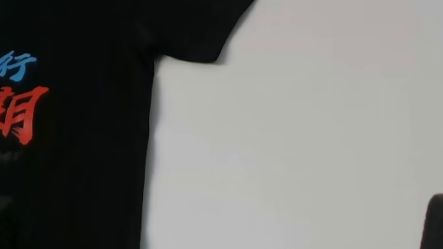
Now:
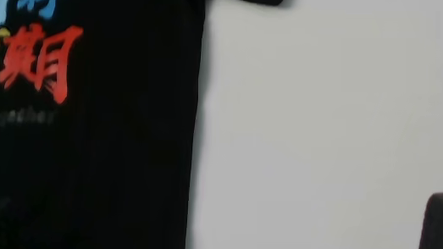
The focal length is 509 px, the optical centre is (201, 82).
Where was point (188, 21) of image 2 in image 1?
[140, 77]
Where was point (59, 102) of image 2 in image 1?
[25, 143]
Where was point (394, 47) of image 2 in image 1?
[306, 86]
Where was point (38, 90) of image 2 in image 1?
[5, 135]
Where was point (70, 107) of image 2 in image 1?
[35, 146]
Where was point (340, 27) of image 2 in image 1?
[263, 75]
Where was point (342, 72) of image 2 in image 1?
[268, 105]
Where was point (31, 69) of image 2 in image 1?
[0, 119]
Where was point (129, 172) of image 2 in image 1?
[88, 193]
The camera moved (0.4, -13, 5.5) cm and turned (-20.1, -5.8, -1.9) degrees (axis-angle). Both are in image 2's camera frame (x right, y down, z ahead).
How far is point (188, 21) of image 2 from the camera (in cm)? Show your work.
Same point in image 1: (140, 77)
Lens distortion: small
With the camera's turn undone = (140, 77) rotated by (20.1, 5.8, 1.9) degrees = (193, -111)
Shift in y = -111 - 21 = -132 px
Pixels from centre = -111 - 82 = -193 px
Depth = (focal length * move down - pixels from centre * move ahead) / shift = (509 * (-13) - (-193) * 5.5) / (-132) = (-6617 - (-1061.5)) / (-132) = -5555.5 / (-132) = 42.1 cm
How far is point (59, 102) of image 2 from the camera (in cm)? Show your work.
Same point in image 1: (25, 143)
Lens distortion: small
With the camera's turn undone = (25, 143) rotated by (20.1, 5.8, 1.9) degrees = (79, -42)
Shift in y = -42 - 102 = -144 px
Pixels from centre = -42 - 82 = -124 px
Depth = (focal length * move down - pixels from centre * move ahead) / shift = (509 * (-13) - (-124) * 5.5) / (-144) = (-6617 - (-682)) / (-144) = -5935 / (-144) = 41.2 cm
